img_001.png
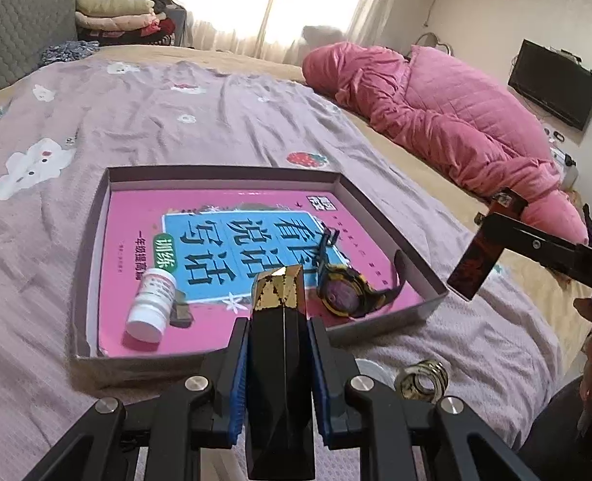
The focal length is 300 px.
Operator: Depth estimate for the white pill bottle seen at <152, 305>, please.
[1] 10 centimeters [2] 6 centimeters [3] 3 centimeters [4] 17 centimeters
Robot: 4
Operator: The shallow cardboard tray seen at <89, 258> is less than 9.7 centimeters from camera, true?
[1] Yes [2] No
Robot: 2
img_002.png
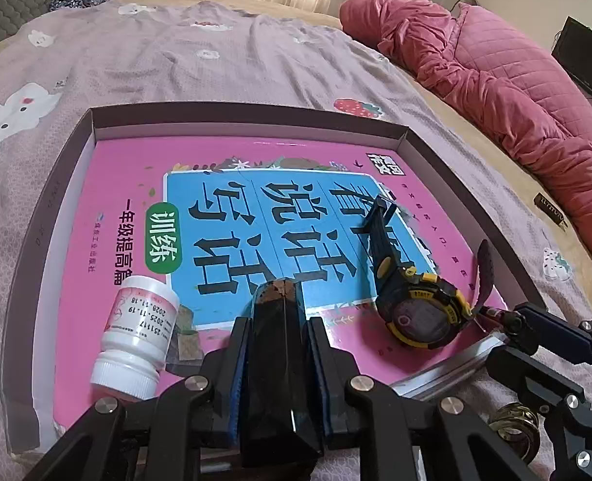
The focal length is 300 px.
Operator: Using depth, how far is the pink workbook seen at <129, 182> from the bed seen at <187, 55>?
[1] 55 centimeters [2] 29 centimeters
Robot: 2
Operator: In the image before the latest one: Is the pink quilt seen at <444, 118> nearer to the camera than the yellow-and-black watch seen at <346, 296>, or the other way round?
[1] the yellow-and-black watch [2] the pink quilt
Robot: 1
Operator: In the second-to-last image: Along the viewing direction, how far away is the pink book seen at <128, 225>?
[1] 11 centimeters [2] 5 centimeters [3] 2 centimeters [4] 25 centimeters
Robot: 4
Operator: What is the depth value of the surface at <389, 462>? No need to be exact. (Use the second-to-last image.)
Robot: 5 centimeters
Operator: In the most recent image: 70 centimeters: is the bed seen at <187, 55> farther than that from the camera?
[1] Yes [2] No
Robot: 2
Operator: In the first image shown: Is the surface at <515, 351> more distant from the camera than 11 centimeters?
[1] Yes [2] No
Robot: 1
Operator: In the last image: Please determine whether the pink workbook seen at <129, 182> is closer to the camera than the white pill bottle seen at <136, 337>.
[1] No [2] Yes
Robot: 1
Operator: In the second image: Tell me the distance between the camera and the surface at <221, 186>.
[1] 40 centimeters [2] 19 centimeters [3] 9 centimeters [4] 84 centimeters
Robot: 2
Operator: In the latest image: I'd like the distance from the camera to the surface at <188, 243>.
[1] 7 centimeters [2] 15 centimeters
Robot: 2
